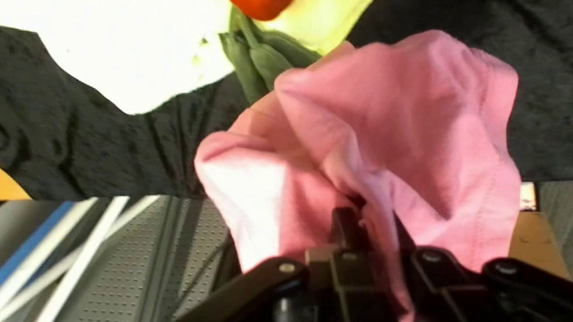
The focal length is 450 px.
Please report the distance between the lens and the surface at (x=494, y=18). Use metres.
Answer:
0.371
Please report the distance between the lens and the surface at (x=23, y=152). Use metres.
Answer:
0.579
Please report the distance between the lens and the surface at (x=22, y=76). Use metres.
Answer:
0.500
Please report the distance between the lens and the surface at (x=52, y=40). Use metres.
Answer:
0.407
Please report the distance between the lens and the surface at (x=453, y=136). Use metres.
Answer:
0.180
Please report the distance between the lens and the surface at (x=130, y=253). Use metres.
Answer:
1.317
